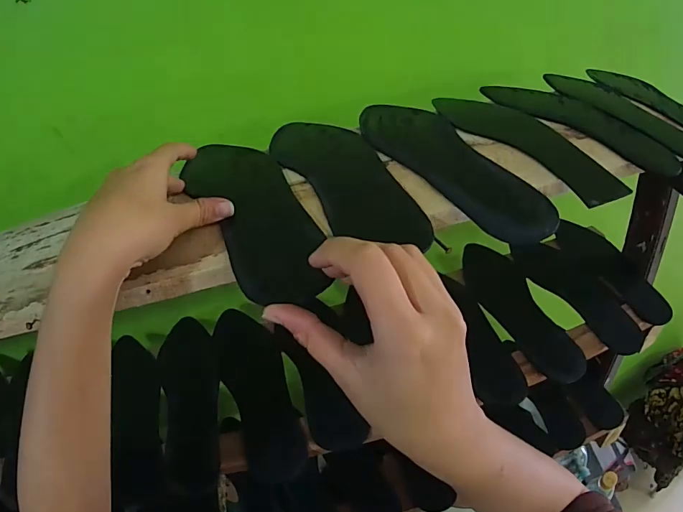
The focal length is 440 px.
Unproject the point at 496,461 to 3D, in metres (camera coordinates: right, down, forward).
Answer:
(0.094, 0.122, 0.232)

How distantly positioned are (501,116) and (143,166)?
1.016ft

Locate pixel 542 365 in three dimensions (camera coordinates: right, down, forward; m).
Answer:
(0.215, 0.117, 0.427)

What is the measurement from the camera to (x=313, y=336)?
0.219 metres

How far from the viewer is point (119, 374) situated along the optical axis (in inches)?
18.70

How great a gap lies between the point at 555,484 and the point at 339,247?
0.843 feet

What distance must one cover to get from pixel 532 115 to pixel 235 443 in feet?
1.398

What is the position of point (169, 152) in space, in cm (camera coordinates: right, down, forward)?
(-11.8, -7.2, 28.4)

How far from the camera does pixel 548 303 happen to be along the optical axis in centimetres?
49.6

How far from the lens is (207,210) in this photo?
0.286m

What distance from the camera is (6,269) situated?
0.291m

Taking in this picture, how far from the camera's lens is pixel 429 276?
204 millimetres

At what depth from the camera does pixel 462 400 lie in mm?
204

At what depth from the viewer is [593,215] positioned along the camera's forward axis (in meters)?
0.584

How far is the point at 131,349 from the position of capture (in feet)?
1.692
